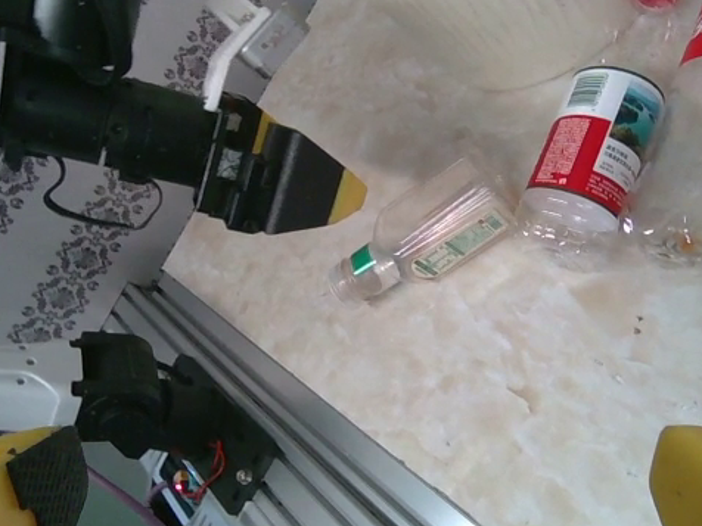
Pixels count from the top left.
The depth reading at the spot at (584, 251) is 38.6 centimetres.
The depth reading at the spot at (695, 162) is 36.6 centimetres.
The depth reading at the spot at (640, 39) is 42.7 centimetres.
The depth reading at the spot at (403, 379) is 45.3 centimetres.
